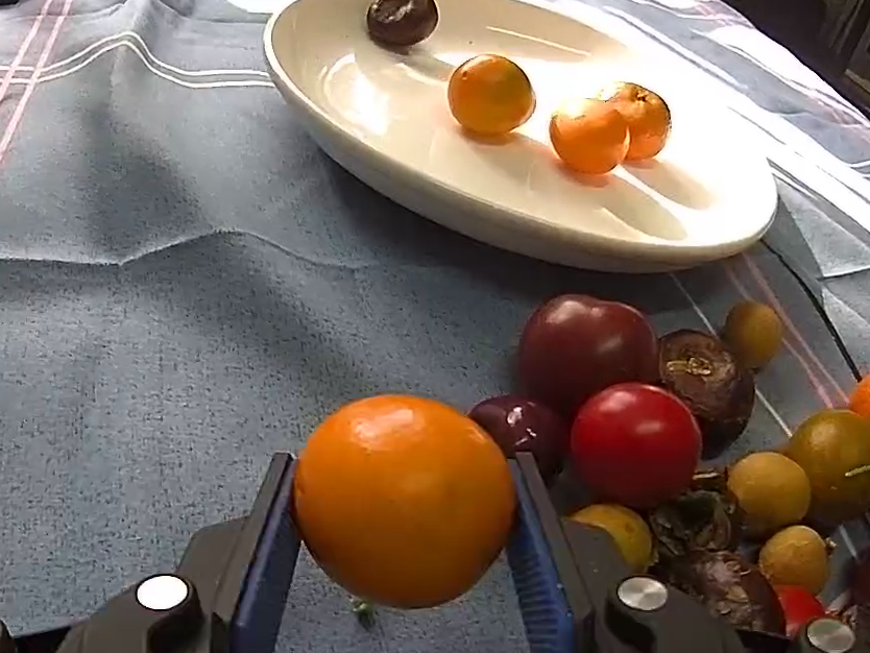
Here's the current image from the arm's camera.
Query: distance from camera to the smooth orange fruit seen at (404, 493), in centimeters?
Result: 9.8 cm
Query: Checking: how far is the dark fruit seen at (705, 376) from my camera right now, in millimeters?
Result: 184 mm
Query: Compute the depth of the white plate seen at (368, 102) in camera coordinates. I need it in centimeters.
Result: 28.6 cm
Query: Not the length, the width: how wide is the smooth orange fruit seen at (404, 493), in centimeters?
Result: 3.8 cm
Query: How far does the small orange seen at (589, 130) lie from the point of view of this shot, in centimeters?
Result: 26.2 cm
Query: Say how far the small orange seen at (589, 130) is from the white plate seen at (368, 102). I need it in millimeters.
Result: 101 mm
